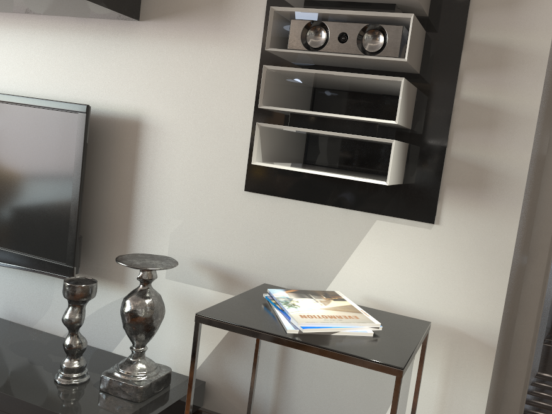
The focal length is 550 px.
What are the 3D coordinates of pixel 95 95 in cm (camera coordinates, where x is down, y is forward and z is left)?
(-45, 232, 73)

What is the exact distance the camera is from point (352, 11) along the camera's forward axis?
1629mm

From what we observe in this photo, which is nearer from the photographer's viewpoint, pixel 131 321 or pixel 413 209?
pixel 413 209

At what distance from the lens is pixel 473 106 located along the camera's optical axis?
1710 millimetres

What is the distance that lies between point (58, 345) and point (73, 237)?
50 centimetres

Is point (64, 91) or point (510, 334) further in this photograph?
point (64, 91)

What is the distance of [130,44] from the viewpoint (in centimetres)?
223

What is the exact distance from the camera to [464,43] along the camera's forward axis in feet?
5.61

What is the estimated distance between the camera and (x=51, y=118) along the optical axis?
7.34 ft

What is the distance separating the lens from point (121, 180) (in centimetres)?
229

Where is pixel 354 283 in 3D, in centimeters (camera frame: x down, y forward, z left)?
(27, 191, -27)

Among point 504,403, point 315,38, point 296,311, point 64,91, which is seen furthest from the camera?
point 64,91

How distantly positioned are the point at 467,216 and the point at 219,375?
1120mm

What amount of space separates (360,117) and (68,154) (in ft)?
3.93

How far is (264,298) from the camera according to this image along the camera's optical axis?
1801mm

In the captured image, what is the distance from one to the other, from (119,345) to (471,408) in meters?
1.41

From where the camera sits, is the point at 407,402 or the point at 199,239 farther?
the point at 199,239

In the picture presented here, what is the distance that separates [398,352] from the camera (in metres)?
1.45

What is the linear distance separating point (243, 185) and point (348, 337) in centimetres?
77

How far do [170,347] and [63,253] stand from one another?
56cm

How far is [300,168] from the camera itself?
1765mm

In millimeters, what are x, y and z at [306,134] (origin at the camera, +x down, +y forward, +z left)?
(-287, 2183, -123)

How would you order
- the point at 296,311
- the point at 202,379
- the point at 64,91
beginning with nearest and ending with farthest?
the point at 296,311 < the point at 202,379 < the point at 64,91
